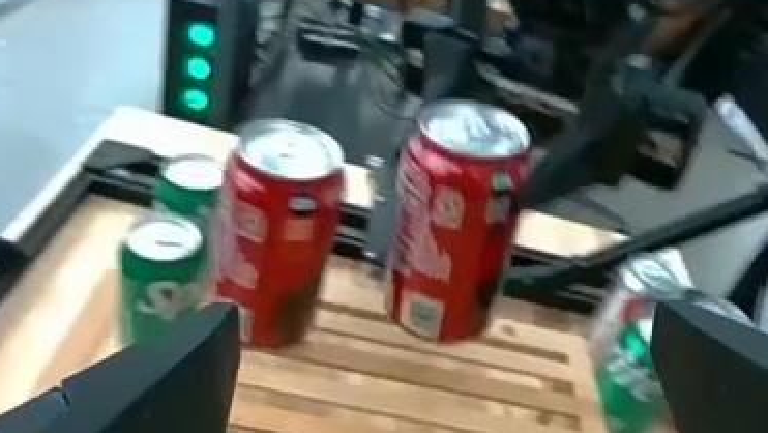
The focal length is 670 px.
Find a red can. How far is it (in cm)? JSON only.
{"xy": [462, 172], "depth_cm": 31.6}
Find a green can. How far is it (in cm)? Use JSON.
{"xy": [628, 380], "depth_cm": 57.0}
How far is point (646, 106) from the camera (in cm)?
33.7
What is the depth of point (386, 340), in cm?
42.5
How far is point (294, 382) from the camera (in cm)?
38.2
